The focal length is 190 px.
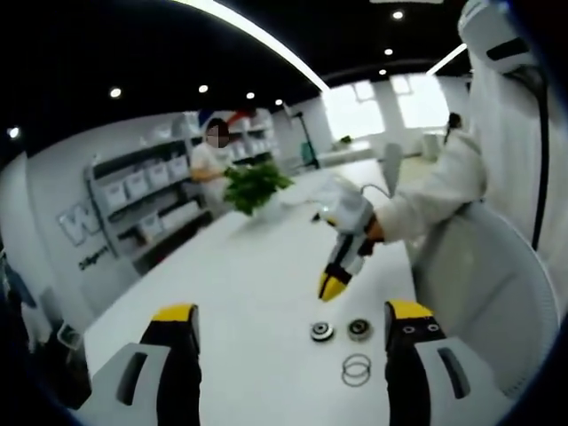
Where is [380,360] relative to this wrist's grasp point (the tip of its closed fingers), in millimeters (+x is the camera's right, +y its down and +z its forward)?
(140, 166, 90)

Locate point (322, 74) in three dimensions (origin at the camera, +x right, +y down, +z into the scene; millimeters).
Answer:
(826, -3471, 3555)

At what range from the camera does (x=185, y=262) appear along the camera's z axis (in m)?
0.827

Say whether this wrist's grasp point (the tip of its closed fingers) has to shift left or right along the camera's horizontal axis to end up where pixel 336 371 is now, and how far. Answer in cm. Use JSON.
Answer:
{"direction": "right", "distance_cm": 7.3}

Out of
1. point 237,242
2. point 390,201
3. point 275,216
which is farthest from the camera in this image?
point 275,216

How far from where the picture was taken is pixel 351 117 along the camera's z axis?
4.353m

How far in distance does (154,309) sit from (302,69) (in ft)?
12.768

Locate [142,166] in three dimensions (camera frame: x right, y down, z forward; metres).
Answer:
(-2.092, -0.732, 2.038)

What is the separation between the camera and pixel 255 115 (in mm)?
4066

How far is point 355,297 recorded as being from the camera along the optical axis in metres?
0.354

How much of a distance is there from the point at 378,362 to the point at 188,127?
302.1cm

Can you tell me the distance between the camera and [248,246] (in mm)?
777

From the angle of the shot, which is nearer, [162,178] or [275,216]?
[275,216]

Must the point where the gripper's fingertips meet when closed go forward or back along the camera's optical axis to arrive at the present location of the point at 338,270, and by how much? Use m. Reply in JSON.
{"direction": "forward", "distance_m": 0.184}

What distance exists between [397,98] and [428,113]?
938mm

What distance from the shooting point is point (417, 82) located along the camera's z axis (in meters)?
3.125

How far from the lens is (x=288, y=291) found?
44.4 cm

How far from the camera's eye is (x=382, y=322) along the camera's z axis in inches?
10.70

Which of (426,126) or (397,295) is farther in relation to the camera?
(426,126)

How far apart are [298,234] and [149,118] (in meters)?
3.245

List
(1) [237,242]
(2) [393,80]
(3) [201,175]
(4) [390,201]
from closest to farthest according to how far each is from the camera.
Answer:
1. (4) [390,201]
2. (1) [237,242]
3. (3) [201,175]
4. (2) [393,80]

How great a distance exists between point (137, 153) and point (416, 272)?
265.3cm

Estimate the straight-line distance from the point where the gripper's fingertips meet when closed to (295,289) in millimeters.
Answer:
350

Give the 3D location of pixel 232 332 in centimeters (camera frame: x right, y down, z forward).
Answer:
(-12.5, 26.0, 35.7)

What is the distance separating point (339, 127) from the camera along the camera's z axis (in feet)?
15.054

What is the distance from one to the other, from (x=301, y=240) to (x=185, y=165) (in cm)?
219.1

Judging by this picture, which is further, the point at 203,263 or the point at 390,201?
the point at 203,263
